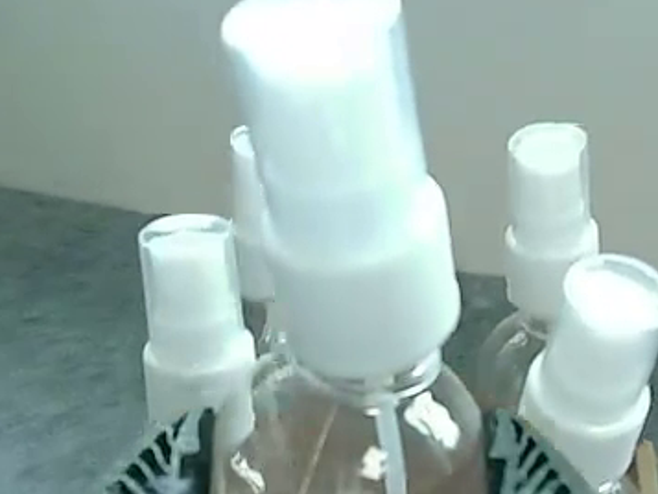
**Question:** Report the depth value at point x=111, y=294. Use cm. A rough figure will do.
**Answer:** Around 42 cm.

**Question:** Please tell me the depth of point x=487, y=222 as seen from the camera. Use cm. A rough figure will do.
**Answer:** Around 43 cm.

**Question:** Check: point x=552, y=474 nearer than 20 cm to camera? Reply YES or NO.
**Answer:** YES.

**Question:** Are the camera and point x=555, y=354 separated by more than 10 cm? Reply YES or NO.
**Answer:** YES.

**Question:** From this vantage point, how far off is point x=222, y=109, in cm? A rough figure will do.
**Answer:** Around 46 cm.

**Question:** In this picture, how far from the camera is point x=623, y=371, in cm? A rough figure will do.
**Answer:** Around 13 cm.

